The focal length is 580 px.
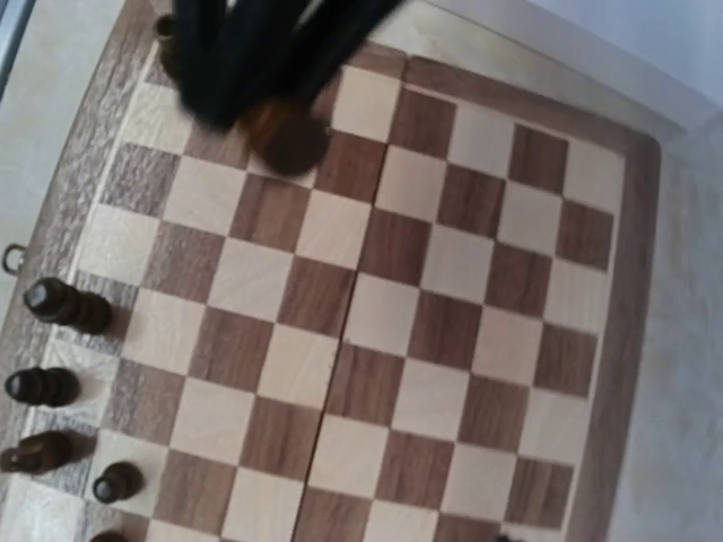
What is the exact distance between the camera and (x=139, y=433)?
225 mm

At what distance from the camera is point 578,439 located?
0.250 m

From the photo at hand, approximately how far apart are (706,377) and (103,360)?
310 millimetres

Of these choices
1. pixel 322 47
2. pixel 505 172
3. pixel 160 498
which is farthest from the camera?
pixel 505 172

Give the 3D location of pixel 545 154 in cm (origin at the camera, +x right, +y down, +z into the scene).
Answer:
(9.3, -5.7, 27.2)

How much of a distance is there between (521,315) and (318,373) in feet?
0.312

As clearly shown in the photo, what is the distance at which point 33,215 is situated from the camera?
10.18 inches

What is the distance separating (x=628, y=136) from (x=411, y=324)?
156 mm

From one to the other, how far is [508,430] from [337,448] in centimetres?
7.6

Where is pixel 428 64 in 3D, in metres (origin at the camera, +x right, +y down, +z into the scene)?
(0.036, -0.101, 0.272)

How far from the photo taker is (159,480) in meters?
0.222

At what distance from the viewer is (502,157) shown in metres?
0.269

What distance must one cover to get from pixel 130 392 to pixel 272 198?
0.337ft

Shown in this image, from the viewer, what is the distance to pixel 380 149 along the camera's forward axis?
261mm

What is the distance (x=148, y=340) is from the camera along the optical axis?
0.763 feet

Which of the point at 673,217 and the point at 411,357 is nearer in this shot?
the point at 411,357

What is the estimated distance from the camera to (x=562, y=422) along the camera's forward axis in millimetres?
250

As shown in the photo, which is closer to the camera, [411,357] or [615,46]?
[411,357]

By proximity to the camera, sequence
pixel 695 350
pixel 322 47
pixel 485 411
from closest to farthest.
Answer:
pixel 322 47 < pixel 485 411 < pixel 695 350

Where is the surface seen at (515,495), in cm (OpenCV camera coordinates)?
(7.1, 9.9, 24.1)

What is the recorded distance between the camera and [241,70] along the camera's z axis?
0.350 feet

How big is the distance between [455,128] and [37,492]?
248 mm

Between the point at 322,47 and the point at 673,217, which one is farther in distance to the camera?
the point at 673,217
